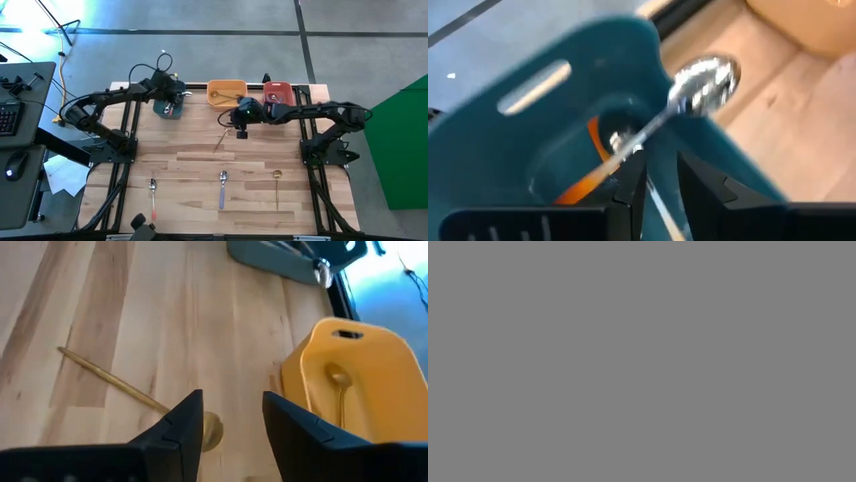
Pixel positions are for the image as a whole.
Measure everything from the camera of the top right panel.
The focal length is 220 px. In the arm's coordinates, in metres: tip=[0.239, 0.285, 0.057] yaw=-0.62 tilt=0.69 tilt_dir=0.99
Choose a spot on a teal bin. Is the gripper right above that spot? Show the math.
Teal bin: pixel (528, 140)
Where the gripper would land: (659, 173)
Error right in the image ~ -0.091 m
Error up in the image ~ 0.020 m
Image right, in the arm's axes = (cos(yaw), sin(yaw)) = (cos(-0.62), sin(-0.62)) = (0.814, -0.581)
Image up, in the arm's axes = (-sin(yaw), cos(yaw)) = (0.581, 0.814)
Move = error right * image right + error up * image up = -0.091 * (0.814, -0.581) + 0.020 * (0.581, 0.814) = (-0.062, 0.069) m
New position = tip + move = (0.239, 0.285) + (-0.062, 0.069) = (0.177, 0.354) m
Length of the move = sqrt((-0.062)**2 + 0.069**2) = 0.093 m
Lined up (within 0.02 m)? 0.093 >= 0.02, so no
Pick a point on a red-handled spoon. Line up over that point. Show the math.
Red-handled spoon: pixel (696, 87)
Where the gripper would land: (659, 173)
Error right in the image ~ 0.022 m
Error up in the image ~ 0.046 m
Image right, in the arm's axes = (cos(yaw), sin(yaw)) = (cos(-0.62), sin(-0.62)) = (0.814, -0.581)
Image up, in the arm's axes = (-sin(yaw), cos(yaw)) = (0.581, 0.814)
Move = error right * image right + error up * image up = 0.022 * (0.814, -0.581) + 0.046 * (0.581, 0.814) = (0.045, 0.025) m
New position = tip + move = (0.239, 0.285) + (0.045, 0.025) = (0.284, 0.310) m
Length of the move = sqrt(0.045**2 + 0.025**2) = 0.051 m
Already lined up (within 0.02 m)? 0.051 >= 0.02, so no
